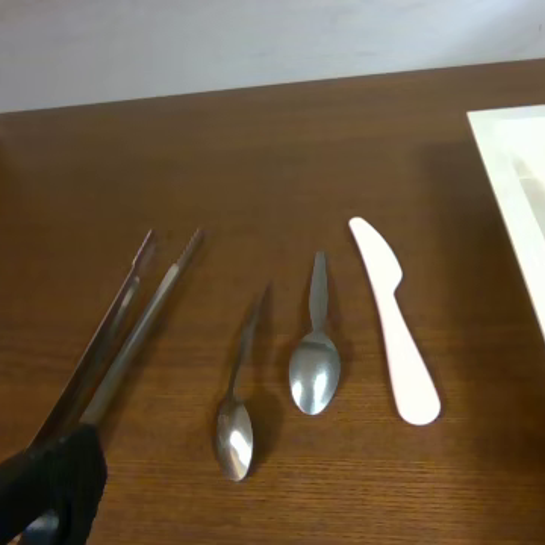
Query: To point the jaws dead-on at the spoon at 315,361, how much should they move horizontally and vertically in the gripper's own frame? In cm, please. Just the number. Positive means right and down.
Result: [-1.3, 9.0]
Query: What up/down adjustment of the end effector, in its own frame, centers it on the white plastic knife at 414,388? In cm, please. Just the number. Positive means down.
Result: 9.9
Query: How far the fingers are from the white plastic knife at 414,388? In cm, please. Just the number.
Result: 17.6
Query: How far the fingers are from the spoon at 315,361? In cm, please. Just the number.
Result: 17.7
